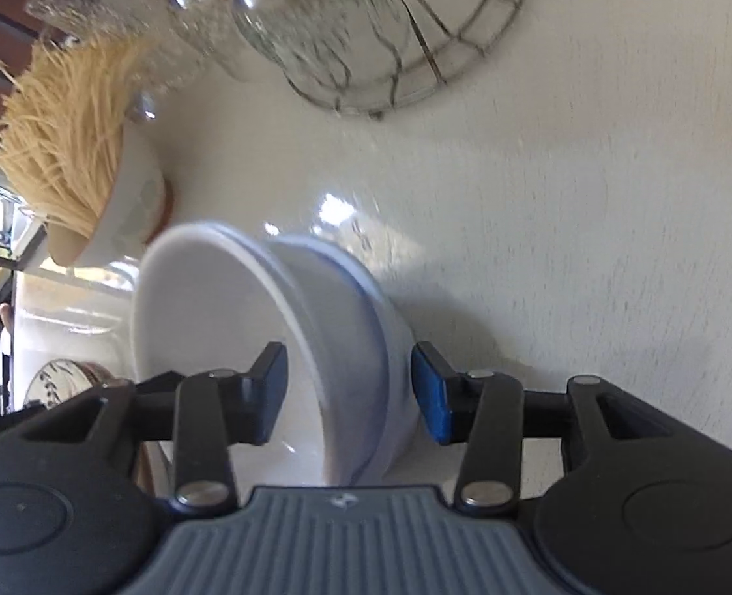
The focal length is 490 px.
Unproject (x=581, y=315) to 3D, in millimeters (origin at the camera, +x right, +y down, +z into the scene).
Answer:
(82, 8, 170)

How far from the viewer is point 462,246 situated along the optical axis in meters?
0.202

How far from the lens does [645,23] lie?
163 millimetres

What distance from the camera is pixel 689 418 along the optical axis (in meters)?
0.141

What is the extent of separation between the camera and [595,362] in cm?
16.5

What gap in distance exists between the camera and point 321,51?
18.0cm

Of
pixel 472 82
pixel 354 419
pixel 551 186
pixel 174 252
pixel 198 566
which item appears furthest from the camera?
pixel 472 82

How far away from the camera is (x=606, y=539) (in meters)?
0.048

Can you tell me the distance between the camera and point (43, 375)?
30.1 centimetres

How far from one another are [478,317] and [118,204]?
0.718 ft

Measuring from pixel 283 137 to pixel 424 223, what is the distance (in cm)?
11.5

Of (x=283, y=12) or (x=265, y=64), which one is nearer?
(x=283, y=12)

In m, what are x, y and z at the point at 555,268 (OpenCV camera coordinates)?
(0.074, -0.010, 0.179)

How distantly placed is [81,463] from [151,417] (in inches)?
1.18

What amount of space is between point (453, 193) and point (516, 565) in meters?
0.179

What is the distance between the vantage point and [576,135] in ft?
0.587

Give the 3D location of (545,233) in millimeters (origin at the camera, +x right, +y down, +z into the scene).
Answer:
(72, -24, 182)

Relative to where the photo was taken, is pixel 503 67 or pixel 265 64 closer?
pixel 503 67

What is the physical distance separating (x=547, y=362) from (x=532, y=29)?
6.03 inches

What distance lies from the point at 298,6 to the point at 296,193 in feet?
0.368

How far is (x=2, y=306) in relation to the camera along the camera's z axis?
526mm

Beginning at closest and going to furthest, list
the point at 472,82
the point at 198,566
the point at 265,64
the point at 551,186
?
1. the point at 198,566
2. the point at 551,186
3. the point at 472,82
4. the point at 265,64

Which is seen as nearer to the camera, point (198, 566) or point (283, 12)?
point (198, 566)
